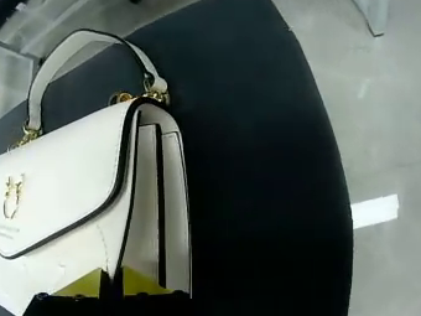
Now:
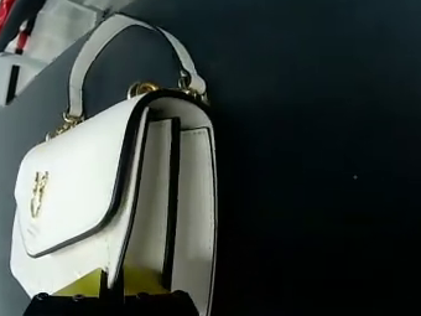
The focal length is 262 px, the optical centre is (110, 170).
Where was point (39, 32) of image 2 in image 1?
out of view
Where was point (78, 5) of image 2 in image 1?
[15, 53]
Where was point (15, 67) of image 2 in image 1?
out of view
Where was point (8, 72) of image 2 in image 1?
out of view
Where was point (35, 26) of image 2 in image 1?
out of view
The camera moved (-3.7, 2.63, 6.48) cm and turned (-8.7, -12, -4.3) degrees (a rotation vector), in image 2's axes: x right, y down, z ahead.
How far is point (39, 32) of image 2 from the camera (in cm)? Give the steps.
Same point in image 1: out of view, so can't triangulate
Depth by eye ≈ 302.0 cm
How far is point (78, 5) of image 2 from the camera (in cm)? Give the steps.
Same point in image 1: (15, 53)
Lens distortion: too large to triangulate
Depth by eye ≈ 160.8 cm
